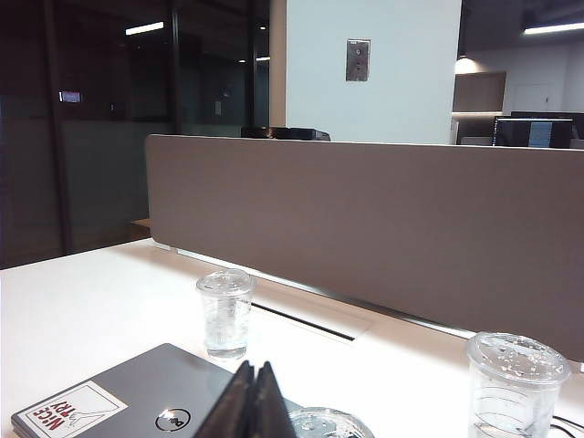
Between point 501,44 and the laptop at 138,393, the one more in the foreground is the laptop at 138,393.
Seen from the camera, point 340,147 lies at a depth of 0.8 m.
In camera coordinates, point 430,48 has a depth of 2.4 m.
